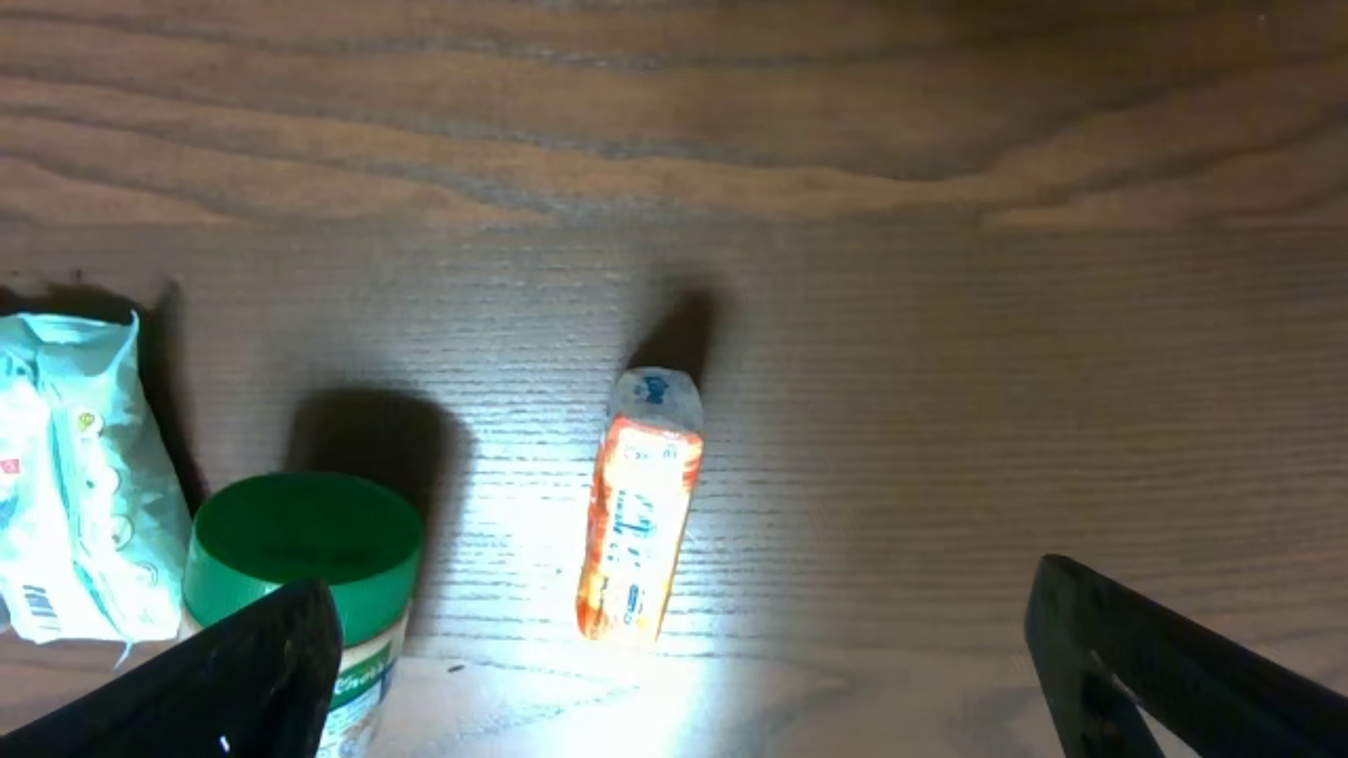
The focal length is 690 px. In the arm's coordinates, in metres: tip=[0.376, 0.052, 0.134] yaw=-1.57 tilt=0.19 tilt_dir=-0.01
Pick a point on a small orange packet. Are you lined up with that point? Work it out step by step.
Small orange packet: at (647, 466)
Spot straight below the gripper: (668, 421)
Gap right in the image ≈ -0.005 m
Gap up in the image ≈ -0.012 m
Image right, in the arm's axes = (cos(yaw), sin(yaw)) = (cos(-1.57), sin(-1.57)) = (0.001, -1.000)
Image up, in the arm's axes = (-sin(yaw), cos(yaw)) = (1.000, 0.001)
Move = gap right * image right + gap up * image up = -0.005 * (0.001, -1.000) + (-0.012) * (1.000, 0.001) = (-0.012, 0.005) m
Goal = tip + move = (0.376, 0.052) + (-0.012, 0.005) = (0.364, 0.057) m
Distance to move = sqrt((-0.012)^2 + 0.005^2) = 0.013 m
Lined up (within 0.02 m)? 0.013 < 0.02, so yes
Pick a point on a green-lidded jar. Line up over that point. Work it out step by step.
Green-lidded jar: at (287, 527)
Spot straight below the gripper: (668, 421)
Gap right in the image ≈ -0.116 m
Gap up in the image ≈ -0.039 m
Image right, in the arm's axes = (cos(yaw), sin(yaw)) = (cos(-1.57), sin(-1.57)) = (0.001, -1.000)
Image up, in the arm's axes = (-sin(yaw), cos(yaw)) = (1.000, 0.001)
Move = gap right * image right + gap up * image up = -0.116 * (0.001, -1.000) + (-0.039) * (1.000, 0.001) = (-0.039, 0.116) m
Goal = tip + move = (0.376, 0.052) + (-0.039, 0.116) = (0.337, 0.168) m
Distance to move = sqrt((-0.039)^2 + 0.116^2) = 0.122 m
Lined up to begin with (within 0.02 m)? 0.122 >= 0.02, so no
